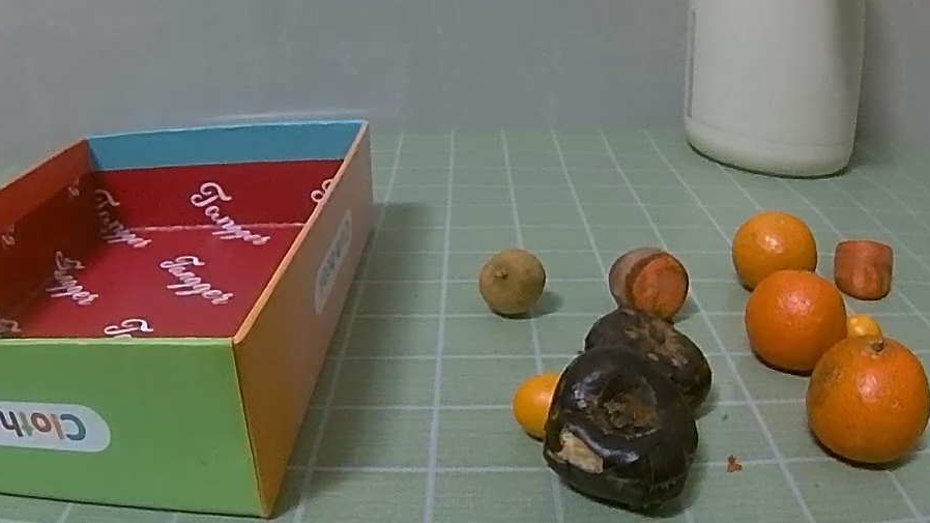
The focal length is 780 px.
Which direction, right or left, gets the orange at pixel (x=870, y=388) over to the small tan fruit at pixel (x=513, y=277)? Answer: left
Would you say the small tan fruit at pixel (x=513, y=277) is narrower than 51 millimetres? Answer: yes
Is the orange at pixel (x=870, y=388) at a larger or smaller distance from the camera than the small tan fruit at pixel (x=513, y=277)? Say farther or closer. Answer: closer
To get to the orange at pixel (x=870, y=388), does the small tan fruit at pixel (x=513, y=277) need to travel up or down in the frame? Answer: down
